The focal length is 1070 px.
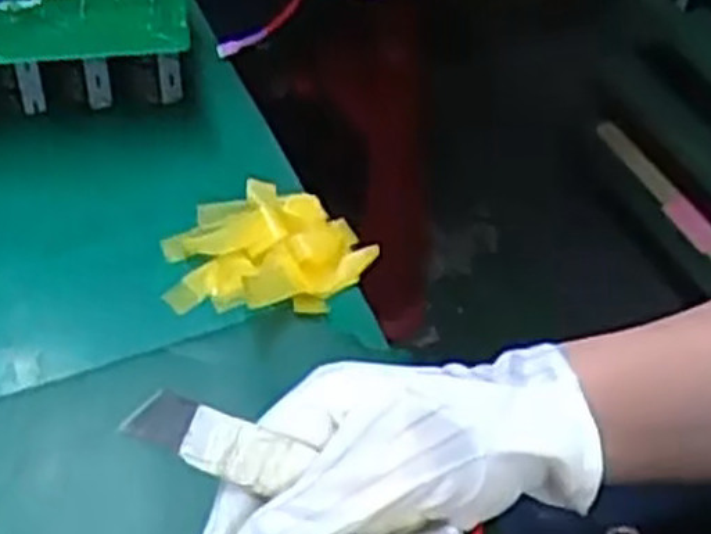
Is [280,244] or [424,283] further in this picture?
[424,283]

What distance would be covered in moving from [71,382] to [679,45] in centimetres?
107.8

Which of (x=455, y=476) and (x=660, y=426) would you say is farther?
(x=660, y=426)

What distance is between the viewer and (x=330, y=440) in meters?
0.367

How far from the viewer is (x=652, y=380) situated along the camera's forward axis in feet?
1.362

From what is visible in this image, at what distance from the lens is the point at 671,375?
0.417 metres

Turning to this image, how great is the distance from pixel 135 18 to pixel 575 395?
294mm

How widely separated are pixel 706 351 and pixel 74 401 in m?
0.258

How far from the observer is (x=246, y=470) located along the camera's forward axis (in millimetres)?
353

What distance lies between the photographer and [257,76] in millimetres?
1060

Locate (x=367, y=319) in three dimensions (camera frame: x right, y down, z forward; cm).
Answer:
(0.5, 2.4, 48.8)

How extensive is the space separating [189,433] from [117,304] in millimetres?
157

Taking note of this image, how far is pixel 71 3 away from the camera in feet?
1.788

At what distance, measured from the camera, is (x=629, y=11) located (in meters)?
1.353

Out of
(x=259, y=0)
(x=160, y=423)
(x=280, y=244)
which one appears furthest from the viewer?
(x=259, y=0)

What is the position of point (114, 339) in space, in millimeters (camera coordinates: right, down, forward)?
(-108, 33, 473)

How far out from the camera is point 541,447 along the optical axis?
380mm

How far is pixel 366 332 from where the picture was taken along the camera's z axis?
1.581 feet

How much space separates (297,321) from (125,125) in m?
0.165

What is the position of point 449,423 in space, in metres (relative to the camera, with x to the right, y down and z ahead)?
(0.032, 0.054, 0.370)

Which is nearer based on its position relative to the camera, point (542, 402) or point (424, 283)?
point (542, 402)

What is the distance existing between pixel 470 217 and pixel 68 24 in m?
0.971

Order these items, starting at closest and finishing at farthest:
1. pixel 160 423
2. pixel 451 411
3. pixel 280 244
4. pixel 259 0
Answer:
pixel 160 423, pixel 451 411, pixel 280 244, pixel 259 0
